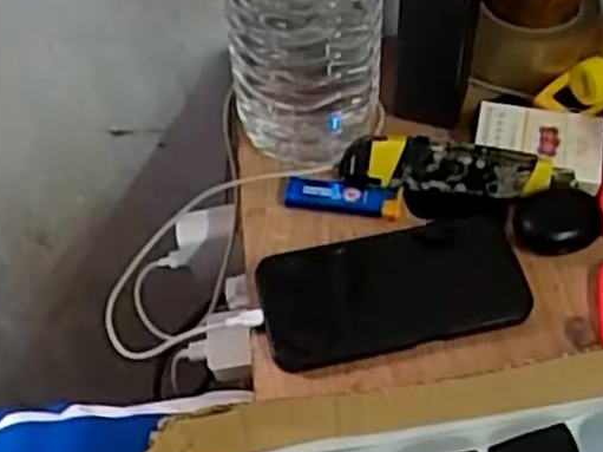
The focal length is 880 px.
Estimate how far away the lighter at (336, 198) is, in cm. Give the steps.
Opposite edges: (282, 192), (405, 206)
True size parallel to the image plane ≈ 8.5 cm
Apparent size = √((405 - 282)² + (206 - 192)²) = 124 px
Depth = focal length × true size / apparent size = 880 × 8.5 / 124 = 60.3 cm
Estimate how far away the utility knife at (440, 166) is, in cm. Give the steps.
Opposite edges: (341, 158), (573, 177)
True size parallel to the image plane ≈ 16.0 cm
Apparent size = √((573 - 341)² + (177 - 158)²) = 233 px
Depth = focal length × true size / apparent size = 880 × 16.0 / 233 = 60.4 cm
